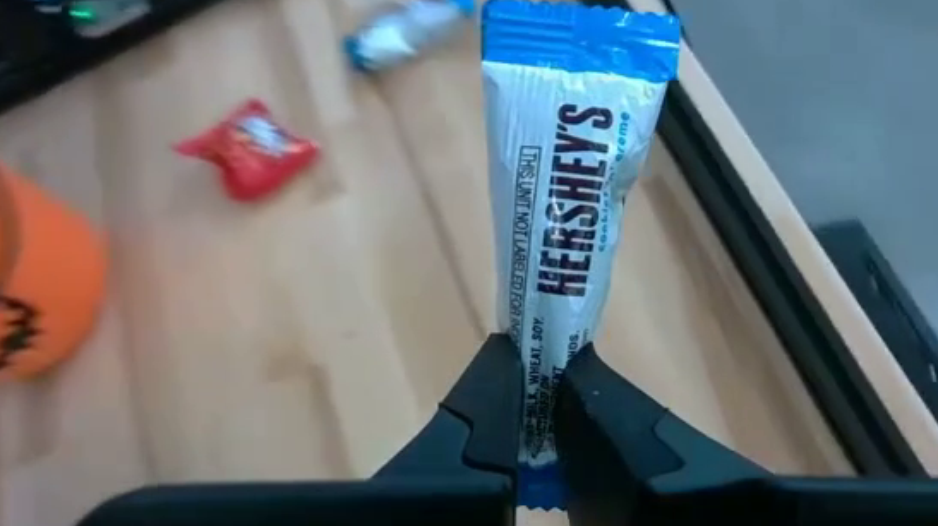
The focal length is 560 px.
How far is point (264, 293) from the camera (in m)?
0.342
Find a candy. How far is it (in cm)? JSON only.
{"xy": [578, 62], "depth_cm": 8.5}
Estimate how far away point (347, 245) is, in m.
0.340
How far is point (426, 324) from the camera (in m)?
0.314
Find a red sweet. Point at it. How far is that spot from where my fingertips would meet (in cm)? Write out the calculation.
Where the fingertips would meet: at (551, 371), depth ≈ 10.9 cm
Red sweet: at (258, 153), depth ≈ 34.6 cm
Forward = object depth − fingertip depth = 34.6 − 10.9 = 23.7 cm
Right of the fingertips ≈ -15.9 cm
Down from the fingertips ≈ -9.5 cm
Straight-line distance = √(forward² + right² + down²) = √(23.7² + (-15.9)² + (-9.5)²) = 30.1 cm
